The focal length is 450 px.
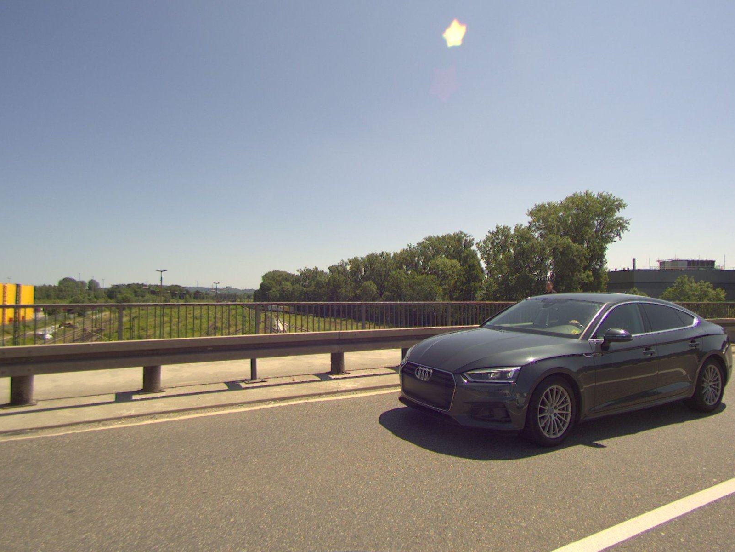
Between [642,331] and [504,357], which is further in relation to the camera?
[642,331]

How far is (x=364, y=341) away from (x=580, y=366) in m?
3.18

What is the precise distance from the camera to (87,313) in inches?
301

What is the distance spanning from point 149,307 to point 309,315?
3.11m

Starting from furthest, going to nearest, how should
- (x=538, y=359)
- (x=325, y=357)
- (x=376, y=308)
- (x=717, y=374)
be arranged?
(x=376, y=308) → (x=325, y=357) → (x=717, y=374) → (x=538, y=359)

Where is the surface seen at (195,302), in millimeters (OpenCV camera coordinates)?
(-3209, 484, 8357)

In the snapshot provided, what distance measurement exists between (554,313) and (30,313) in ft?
26.7

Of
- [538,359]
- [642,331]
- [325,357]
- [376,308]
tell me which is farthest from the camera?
[376,308]

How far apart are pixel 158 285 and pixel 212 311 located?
139 ft

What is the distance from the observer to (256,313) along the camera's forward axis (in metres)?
9.13

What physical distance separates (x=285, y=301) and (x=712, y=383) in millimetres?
7106

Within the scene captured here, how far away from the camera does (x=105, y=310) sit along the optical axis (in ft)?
25.3

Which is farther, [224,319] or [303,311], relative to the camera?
[303,311]

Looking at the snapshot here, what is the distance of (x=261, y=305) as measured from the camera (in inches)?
363

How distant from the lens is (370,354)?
334 inches

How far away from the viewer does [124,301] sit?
783cm

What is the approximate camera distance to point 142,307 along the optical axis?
7.95 metres

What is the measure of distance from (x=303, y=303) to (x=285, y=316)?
1.53 ft

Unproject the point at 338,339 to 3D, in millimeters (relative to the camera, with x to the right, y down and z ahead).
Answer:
(-442, 915, 6741)

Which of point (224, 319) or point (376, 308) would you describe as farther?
point (376, 308)

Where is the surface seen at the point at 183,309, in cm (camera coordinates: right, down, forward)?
(-348, 60, 842)

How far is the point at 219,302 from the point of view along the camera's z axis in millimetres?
8834

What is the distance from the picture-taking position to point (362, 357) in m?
8.02
